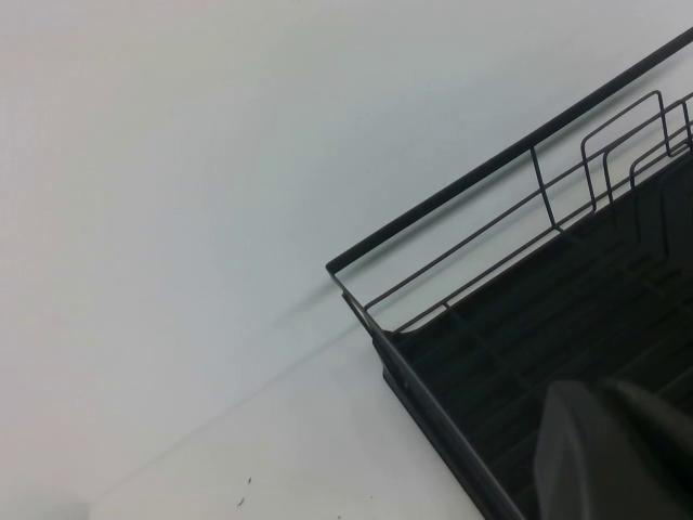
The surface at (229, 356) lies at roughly twenty-one inches from the camera.
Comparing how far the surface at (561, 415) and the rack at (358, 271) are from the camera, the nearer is the surface at (561, 415).
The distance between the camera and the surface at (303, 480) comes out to nineteen inches.
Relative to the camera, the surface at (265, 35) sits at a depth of eighteen inches.
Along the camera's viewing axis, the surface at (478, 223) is twenty-two inches out.
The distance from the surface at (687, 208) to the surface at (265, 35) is fourteen inches.
